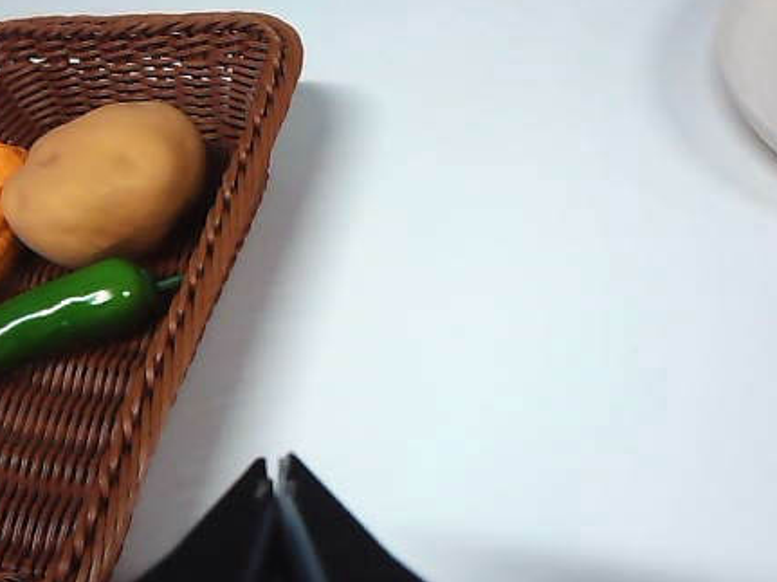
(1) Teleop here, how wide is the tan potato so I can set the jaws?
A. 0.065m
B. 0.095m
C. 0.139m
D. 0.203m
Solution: A
